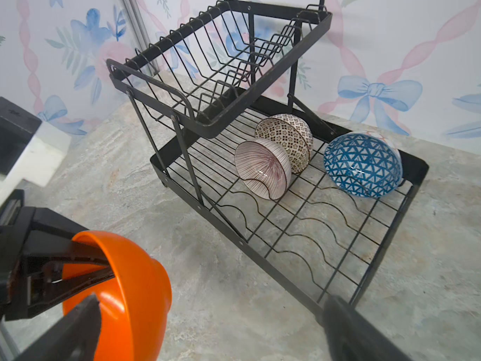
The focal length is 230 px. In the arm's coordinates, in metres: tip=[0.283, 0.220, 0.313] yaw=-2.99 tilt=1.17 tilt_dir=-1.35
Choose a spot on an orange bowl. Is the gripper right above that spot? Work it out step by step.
Orange bowl: pixel (135, 297)
Where the gripper would land: (245, 360)
Gap right in the picture ≈ -0.054 m
Gap up in the picture ≈ 0.017 m
Picture right, in the arm's axes = (cos(yaw), sin(yaw)) = (cos(-2.99), sin(-2.99)) = (-0.989, -0.151)
Picture up, in the arm's axes = (-sin(yaw), cos(yaw)) = (0.151, -0.989)
Move = gap right · picture right + gap up · picture up = -0.054 · (-0.989, -0.151) + 0.017 · (0.151, -0.989) = (0.056, -0.009) m
New position = tip + move = (0.283, 0.220) + (0.056, -0.009) = (0.339, 0.211) m
Distance to move = √(0.056² + (-0.009)²) = 0.057 m
Lined up (within 0.02 m)? 0.057 ≥ 0.02, so no
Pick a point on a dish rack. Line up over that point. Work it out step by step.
Dish rack: pixel (317, 237)
Where the gripper would land: (245, 360)
Gap right in the picture ≈ 0.138 m
Gap up in the picture ≈ 0.153 m
Picture right, in the arm's axes = (cos(yaw), sin(yaw)) = (cos(-2.99), sin(-2.99)) = (-0.989, -0.151)
Picture up, in the arm's axes = (-sin(yaw), cos(yaw)) = (0.151, -0.989)
Move = gap right · picture right + gap up · picture up = 0.138 · (-0.989, -0.151) + 0.153 · (0.151, -0.989) = (-0.113, -0.172) m
New position = tip + move = (0.283, 0.220) + (-0.113, -0.172) = (0.170, 0.048) m
Distance to move = √((-0.113)² + (-0.172)²) = 0.206 m
Lined up to begin with (within 0.02 m)? 0.206 ≥ 0.02, so no
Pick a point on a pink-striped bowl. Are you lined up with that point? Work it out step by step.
Pink-striped bowl: pixel (261, 157)
Where the gripper would land: (245, 360)
Gap right in the picture ≈ 0.064 m
Gap up in the picture ≈ 0.295 m
Picture right, in the arm's axes = (cos(yaw), sin(yaw)) = (cos(-2.99), sin(-2.99)) = (-0.989, -0.151)
Picture up, in the arm's axes = (-sin(yaw), cos(yaw)) = (0.151, -0.989)
Move = gap right · picture right + gap up · picture up = 0.064 · (-0.989, -0.151) + 0.295 · (0.151, -0.989) = (-0.019, -0.301) m
New position = tip + move = (0.283, 0.220) + (-0.019, -0.301) = (0.264, -0.081) m
Distance to move = √((-0.019)² + (-0.301)²) = 0.302 m
Lined up (within 0.02 m)? 0.302 ≥ 0.02, so no
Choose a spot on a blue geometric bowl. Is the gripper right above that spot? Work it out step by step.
Blue geometric bowl: pixel (361, 157)
Where the gripper would land: (245, 360)
Gap right in the picture ≈ 0.240 m
Gap up in the picture ≈ 0.269 m
Picture right, in the arm's axes = (cos(yaw), sin(yaw)) = (cos(-2.99), sin(-2.99)) = (-0.989, -0.151)
Picture up, in the arm's axes = (-sin(yaw), cos(yaw)) = (0.151, -0.989)
Move = gap right · picture right + gap up · picture up = 0.240 · (-0.989, -0.151) + 0.269 · (0.151, -0.989) = (-0.197, -0.302) m
New position = tip + move = (0.283, 0.220) + (-0.197, -0.302) = (0.086, -0.082) m
Distance to move = √((-0.197)² + (-0.302)²) = 0.361 m
Lined up (within 0.02 m)? 0.361 ≥ 0.02, so no
